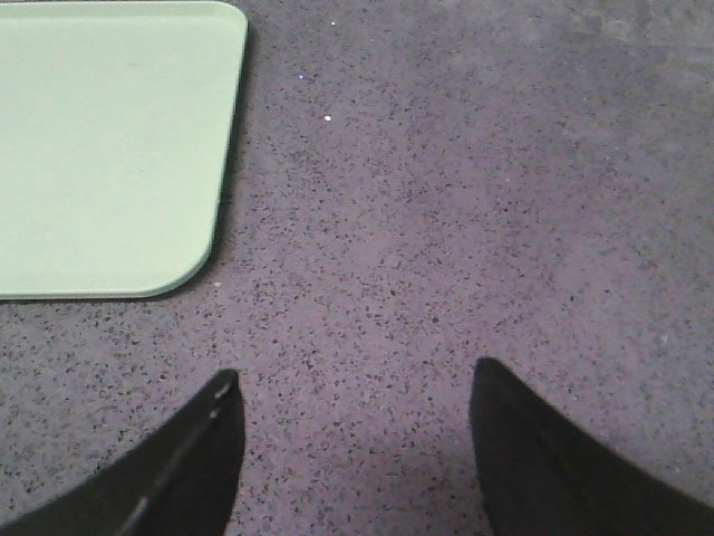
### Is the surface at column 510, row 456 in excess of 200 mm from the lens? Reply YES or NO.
NO.

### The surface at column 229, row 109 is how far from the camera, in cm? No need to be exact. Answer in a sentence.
From the lens, the surface at column 229, row 109 is about 36 cm away.

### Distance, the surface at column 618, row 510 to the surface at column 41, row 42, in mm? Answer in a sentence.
In the real scene, the surface at column 618, row 510 and the surface at column 41, row 42 are separated by 487 mm, point to point.

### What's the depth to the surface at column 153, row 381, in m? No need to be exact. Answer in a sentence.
In camera coordinates, the surface at column 153, row 381 has a depth of 0.27 m.

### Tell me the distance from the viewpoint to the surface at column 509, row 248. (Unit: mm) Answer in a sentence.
In camera coordinates, the surface at column 509, row 248 has a depth of 311 mm.

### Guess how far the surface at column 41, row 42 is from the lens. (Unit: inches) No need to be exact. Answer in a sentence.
The range from the camera to the surface at column 41, row 42 is 17 in.

